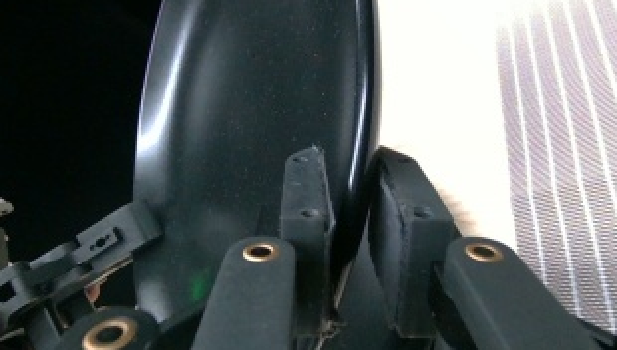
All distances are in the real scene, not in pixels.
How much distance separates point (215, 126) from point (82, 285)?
0.386 ft

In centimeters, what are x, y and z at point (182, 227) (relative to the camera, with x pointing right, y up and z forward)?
(-6.2, -2.6, 21.5)

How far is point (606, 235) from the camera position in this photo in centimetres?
20.8

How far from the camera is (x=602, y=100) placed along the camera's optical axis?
238 mm

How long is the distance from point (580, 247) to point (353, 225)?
7.09 inches

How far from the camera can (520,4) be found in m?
0.314

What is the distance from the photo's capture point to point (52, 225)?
4.542 ft

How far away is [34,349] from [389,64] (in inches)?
13.48

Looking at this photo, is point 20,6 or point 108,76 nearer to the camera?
point 20,6

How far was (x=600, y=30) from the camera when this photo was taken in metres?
0.256

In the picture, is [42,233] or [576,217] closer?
[576,217]

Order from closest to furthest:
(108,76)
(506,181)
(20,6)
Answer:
(506,181), (20,6), (108,76)

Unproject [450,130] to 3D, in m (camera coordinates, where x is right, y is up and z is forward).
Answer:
(0.103, 0.033, 0.312)

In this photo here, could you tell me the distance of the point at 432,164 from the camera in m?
0.311

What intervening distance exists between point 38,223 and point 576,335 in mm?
1577

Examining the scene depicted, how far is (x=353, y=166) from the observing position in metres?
0.089

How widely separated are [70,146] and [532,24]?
1459mm

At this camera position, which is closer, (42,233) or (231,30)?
(231,30)

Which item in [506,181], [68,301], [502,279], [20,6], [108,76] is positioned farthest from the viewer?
[108,76]

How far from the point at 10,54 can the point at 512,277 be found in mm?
1610

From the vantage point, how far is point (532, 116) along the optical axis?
267 mm

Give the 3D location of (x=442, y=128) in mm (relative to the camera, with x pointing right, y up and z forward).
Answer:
(100, 35, 319)

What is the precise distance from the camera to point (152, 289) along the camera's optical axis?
0.225m
